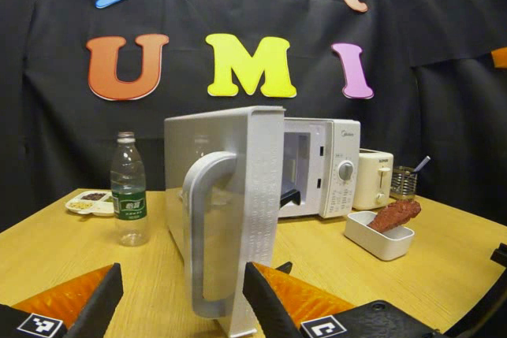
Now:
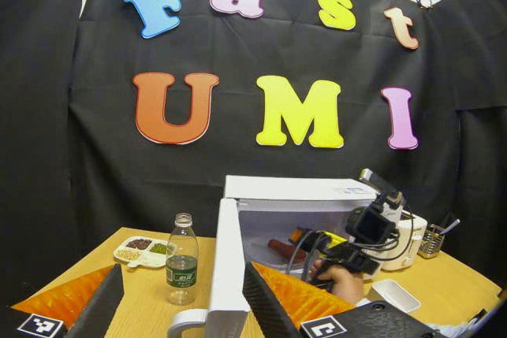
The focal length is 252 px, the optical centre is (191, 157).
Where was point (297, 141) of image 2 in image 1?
[249, 91]
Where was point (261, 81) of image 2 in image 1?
[210, 38]
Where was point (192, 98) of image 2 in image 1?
[143, 56]
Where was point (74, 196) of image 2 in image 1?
[31, 162]
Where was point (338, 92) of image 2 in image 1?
[288, 47]
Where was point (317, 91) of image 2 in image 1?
[266, 46]
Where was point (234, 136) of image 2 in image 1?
[185, 89]
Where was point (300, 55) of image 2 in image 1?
[249, 16]
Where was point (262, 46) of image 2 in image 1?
[211, 9]
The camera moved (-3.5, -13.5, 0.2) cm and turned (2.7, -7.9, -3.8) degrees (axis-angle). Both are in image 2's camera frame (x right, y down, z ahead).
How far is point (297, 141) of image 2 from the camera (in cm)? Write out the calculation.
Same point in image 1: (249, 91)
Lens distortion: too large to triangulate
Depth ≈ 81.3 cm
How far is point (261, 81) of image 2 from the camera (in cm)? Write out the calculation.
Same point in image 1: (210, 38)
Lens distortion: too large to triangulate
Depth ≈ 81.3 cm
